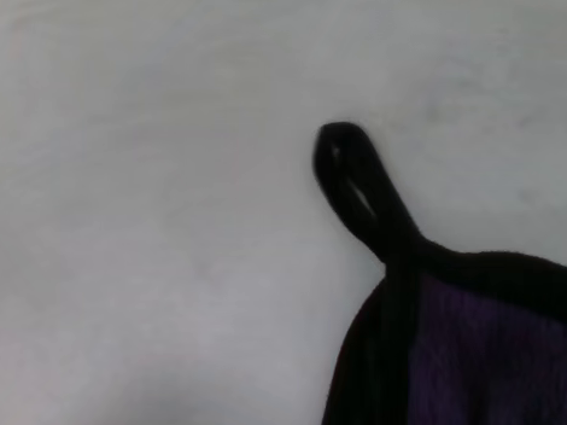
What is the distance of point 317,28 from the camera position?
10.02 inches

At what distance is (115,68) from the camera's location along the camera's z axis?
25.6 centimetres

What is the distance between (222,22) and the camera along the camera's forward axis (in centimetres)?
25.6

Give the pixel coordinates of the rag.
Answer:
(509,390)

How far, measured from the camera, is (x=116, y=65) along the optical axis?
0.26 m

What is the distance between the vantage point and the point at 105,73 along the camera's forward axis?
256mm

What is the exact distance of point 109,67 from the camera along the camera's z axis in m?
0.26

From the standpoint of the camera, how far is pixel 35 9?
0.854ft
